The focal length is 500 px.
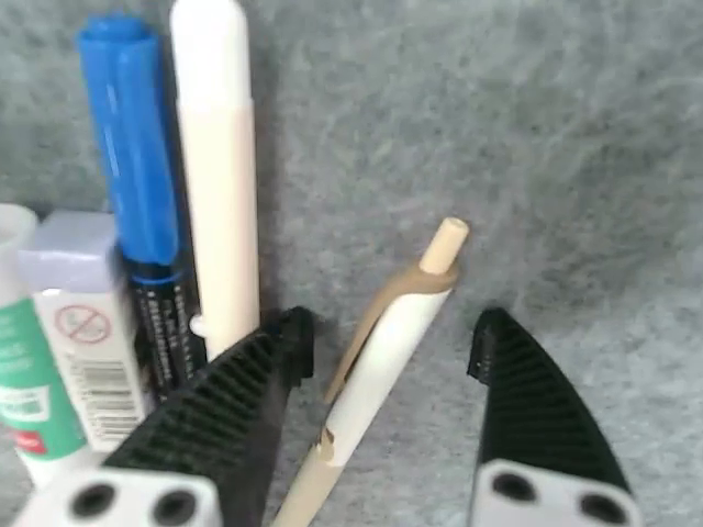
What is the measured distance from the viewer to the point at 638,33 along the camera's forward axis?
0.075 m

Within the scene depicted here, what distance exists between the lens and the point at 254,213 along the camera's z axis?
0.094 meters

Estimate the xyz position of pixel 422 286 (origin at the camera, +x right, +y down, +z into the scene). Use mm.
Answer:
(16, 6, 102)

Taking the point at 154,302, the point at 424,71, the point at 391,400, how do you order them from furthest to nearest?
the point at 391,400, the point at 154,302, the point at 424,71

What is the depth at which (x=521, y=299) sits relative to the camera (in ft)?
0.351

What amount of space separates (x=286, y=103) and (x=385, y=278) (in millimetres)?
41

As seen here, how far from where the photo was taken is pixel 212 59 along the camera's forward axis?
0.075m

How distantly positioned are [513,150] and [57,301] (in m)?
0.088

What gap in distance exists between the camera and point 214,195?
0.087 meters

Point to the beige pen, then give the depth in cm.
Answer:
[385, 350], 11.1 cm

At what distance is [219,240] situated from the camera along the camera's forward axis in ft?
0.303

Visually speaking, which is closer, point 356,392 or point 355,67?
point 355,67

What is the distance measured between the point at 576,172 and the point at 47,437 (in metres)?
0.125

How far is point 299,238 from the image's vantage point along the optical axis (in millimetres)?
99

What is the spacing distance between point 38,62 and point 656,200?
0.356 ft

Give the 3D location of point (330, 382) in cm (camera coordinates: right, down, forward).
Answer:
(-0.4, 3.2, 12.6)

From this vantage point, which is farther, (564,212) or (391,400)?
(391,400)

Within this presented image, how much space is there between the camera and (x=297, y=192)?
9.3 centimetres
